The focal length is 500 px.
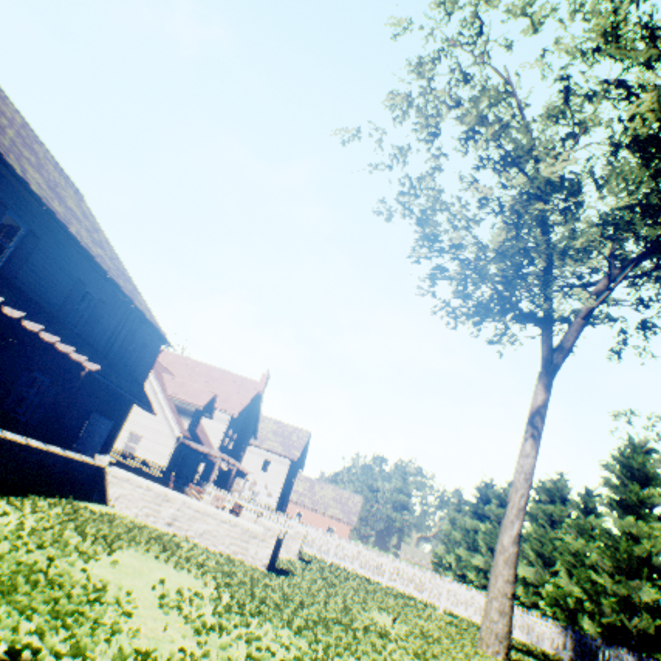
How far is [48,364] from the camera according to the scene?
57.7ft

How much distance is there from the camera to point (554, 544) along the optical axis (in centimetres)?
4224

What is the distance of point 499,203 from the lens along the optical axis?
755 inches

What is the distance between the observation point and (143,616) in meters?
6.62

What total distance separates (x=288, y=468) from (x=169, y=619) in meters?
53.8

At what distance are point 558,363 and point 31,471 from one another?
15.7 metres

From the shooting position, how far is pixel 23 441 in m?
10.0

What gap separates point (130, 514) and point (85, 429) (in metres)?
9.69

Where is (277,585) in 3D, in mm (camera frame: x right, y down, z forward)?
(-1153, 5282, 11123)

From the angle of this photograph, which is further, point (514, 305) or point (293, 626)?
point (514, 305)

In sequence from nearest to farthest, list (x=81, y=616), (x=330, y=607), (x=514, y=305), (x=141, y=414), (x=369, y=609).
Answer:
1. (x=81, y=616)
2. (x=330, y=607)
3. (x=369, y=609)
4. (x=514, y=305)
5. (x=141, y=414)

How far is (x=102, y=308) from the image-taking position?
19623 millimetres

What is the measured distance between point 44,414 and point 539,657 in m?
20.9

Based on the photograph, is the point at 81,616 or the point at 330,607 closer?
the point at 81,616

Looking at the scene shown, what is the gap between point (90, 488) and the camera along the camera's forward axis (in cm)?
1333

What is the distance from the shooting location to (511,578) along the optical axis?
50.1 feet

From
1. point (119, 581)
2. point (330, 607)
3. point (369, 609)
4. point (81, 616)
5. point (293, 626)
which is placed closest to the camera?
point (81, 616)

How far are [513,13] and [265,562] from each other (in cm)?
1950

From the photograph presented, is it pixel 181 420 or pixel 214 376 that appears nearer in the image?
pixel 181 420

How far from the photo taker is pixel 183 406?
3439cm

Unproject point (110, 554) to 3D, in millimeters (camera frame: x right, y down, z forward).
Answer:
(-3650, 3640, 8462)

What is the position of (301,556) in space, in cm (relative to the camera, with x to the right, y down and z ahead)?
(-133, 938, 2227)

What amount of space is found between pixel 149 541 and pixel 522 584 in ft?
132
